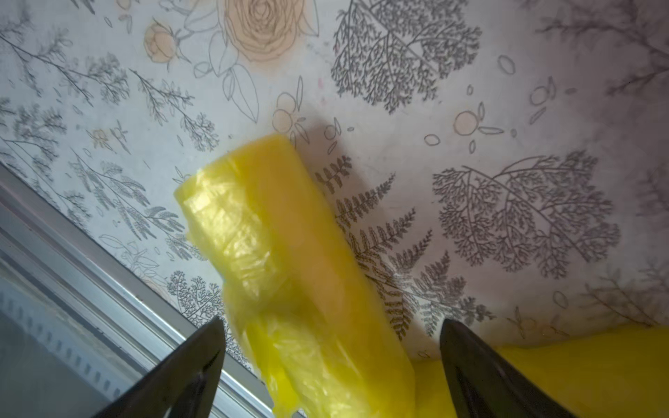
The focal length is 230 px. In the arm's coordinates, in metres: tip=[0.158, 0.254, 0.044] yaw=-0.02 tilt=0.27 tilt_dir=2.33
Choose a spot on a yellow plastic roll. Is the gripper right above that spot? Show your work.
Yellow plastic roll: at (314, 334)
Spot straight below the gripper: (331, 338)
Offset right in the image ≈ -0.005 m
Offset up in the image ≈ 0.007 m
Image right, in the arm's axes = (cos(yaw), sin(yaw)) = (cos(-0.02), sin(-0.02)) = (1.000, -0.020)
Image up, in the arm's axes = (-sin(yaw), cos(yaw)) = (0.020, 1.000)
Move = offset right · image right + offset up · image up = -0.005 · (1.000, -0.020) + 0.007 · (0.020, 1.000) = (-0.005, 0.007) m
Target = tip + move = (0.158, 0.254) + (-0.005, 0.007) = (0.153, 0.261) m
Distance to move = √((-0.005)² + 0.007²) = 0.009 m
Lined up (within 0.02 m)? 0.009 < 0.02, so yes
